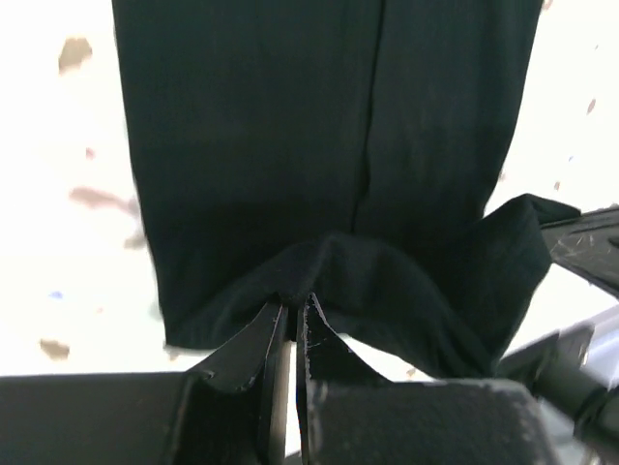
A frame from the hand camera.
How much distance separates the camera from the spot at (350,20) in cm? 19.2
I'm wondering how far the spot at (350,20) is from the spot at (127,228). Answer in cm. 15.3
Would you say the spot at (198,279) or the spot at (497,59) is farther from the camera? spot at (497,59)
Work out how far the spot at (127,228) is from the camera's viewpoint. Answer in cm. 18.1
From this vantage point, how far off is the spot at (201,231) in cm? 19.8
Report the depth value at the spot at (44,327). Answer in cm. 18.0
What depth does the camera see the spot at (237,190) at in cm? 19.9
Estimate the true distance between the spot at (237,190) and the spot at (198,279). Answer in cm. 5.3
